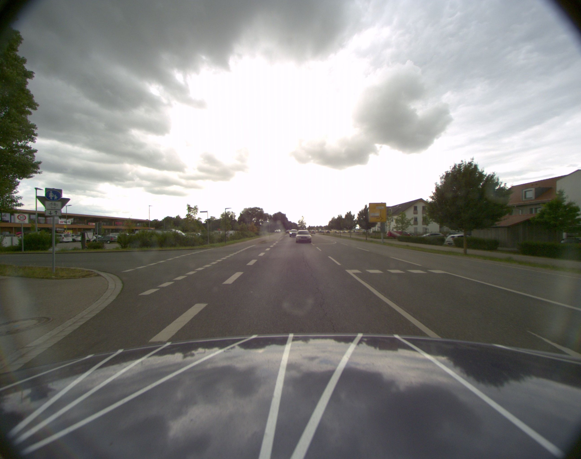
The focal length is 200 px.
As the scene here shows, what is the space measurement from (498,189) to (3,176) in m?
29.9

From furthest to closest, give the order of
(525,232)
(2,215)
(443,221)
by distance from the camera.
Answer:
(525,232) > (443,221) > (2,215)

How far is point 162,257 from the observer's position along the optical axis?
1328 cm

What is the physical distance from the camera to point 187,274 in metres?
7.71

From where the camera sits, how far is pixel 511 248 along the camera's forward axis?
20159mm

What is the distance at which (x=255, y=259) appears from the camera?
10986mm

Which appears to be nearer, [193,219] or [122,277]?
[122,277]

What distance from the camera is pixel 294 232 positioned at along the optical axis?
42.2 meters

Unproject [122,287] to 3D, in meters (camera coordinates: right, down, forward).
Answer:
(-5.30, 1.74, 6.40)

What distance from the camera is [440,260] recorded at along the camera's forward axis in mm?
11017

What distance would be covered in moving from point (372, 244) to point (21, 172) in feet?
87.9

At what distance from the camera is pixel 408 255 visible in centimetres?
1319

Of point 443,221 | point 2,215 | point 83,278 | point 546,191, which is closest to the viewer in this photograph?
point 83,278

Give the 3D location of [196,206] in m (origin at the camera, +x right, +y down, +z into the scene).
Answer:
(-11.76, -3.13, 25.20)

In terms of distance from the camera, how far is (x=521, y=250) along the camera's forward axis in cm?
1743

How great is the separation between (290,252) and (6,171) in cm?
1478

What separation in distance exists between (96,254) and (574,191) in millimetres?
52485

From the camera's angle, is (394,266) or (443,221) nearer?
(394,266)

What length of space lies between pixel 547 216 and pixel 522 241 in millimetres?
2976

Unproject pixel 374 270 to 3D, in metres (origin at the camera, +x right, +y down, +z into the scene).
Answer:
(3.31, 1.55, 8.14)

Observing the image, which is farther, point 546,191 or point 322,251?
point 546,191

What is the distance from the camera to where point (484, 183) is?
579 inches

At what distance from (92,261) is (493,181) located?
27.5 metres
